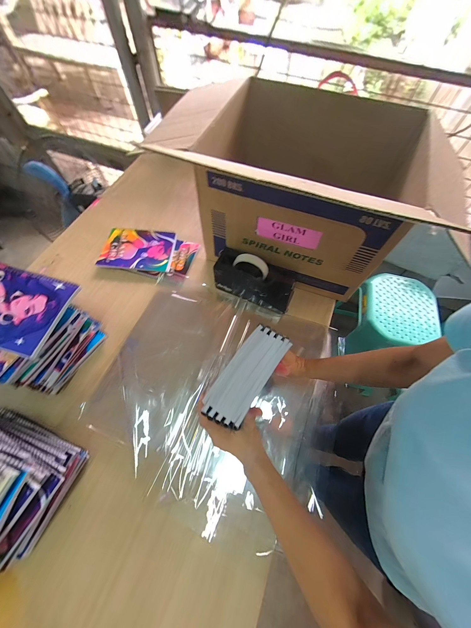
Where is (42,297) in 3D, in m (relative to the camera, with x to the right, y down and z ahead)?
(-0.354, -0.031, 0.426)

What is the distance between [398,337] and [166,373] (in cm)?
87.2

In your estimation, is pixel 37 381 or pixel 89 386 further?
pixel 89 386

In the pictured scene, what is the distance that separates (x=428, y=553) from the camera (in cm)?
18.0

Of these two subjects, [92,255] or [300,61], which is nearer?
[92,255]

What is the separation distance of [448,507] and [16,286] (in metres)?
0.66

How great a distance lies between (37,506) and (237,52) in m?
1.38

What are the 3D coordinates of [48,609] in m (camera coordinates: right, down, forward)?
(-0.301, 0.475, 0.373)

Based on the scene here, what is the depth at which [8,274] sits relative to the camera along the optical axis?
0.45 m

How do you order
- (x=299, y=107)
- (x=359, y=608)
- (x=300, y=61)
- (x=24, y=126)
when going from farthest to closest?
1. (x=24, y=126)
2. (x=300, y=61)
3. (x=299, y=107)
4. (x=359, y=608)

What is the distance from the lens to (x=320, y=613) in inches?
10.37

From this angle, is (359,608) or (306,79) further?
(306,79)

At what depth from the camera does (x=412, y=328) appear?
0.93 m

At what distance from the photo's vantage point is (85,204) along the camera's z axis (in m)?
0.98

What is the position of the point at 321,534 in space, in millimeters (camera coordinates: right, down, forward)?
(118, 305, 321)

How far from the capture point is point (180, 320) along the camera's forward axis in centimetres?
59.9

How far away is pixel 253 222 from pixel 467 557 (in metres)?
0.53

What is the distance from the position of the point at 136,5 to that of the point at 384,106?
0.84 metres

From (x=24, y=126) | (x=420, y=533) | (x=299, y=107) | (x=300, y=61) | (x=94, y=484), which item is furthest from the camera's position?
(x=24, y=126)

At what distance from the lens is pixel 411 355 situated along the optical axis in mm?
394

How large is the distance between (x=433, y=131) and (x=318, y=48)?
45.8 centimetres

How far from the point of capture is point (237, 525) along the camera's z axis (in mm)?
416

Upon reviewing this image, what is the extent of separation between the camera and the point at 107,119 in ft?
3.85
